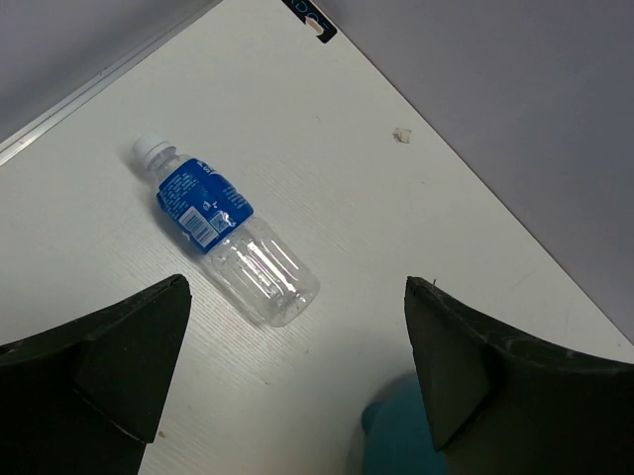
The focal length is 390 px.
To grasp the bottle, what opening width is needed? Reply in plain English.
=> The bottle: about 60mm.
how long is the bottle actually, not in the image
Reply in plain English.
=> Approximately 220mm.
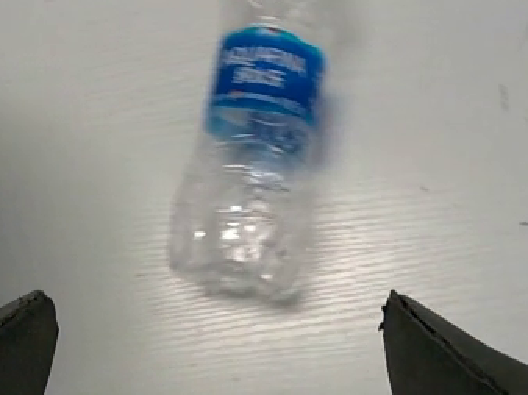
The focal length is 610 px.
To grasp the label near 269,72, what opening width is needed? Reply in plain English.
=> The label near 269,72: about 49mm.
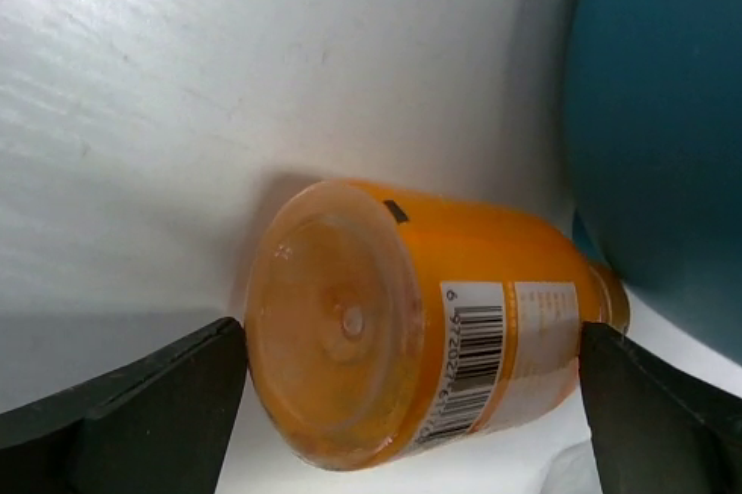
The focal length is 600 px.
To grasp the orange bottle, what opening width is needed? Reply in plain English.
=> The orange bottle: about 56mm.
